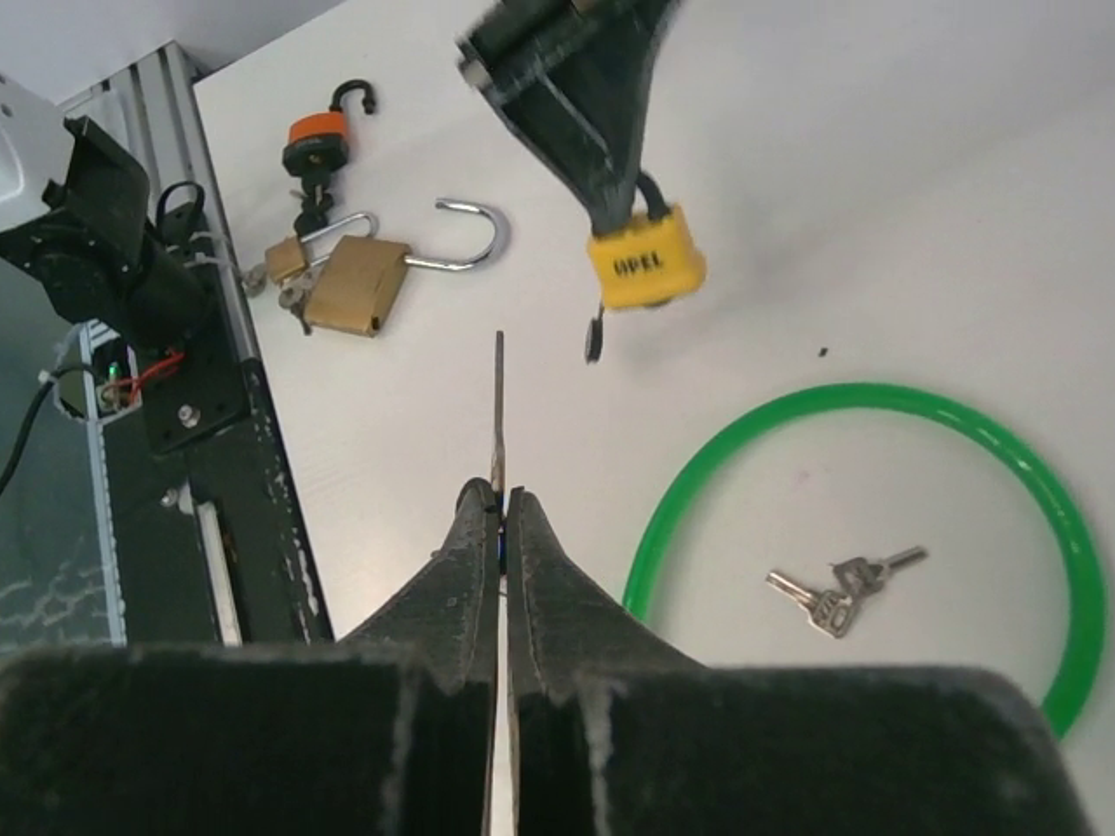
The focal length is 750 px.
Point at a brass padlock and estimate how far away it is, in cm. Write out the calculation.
Position in the image: (351, 303)
Endpoints: (339, 330), (375, 239)
Apparent size = sqrt((375 - 339)^2 + (330 - 239)^2) = 98 px
True size ≈ 6.6 cm
Depth = focal length * true size / apparent size = 750 * 6.6 / 98 = 50.5 cm
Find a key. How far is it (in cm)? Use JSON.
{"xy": [828, 605], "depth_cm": 34.2}
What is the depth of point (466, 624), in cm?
8.3
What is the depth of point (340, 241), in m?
0.497
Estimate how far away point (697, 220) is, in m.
0.446
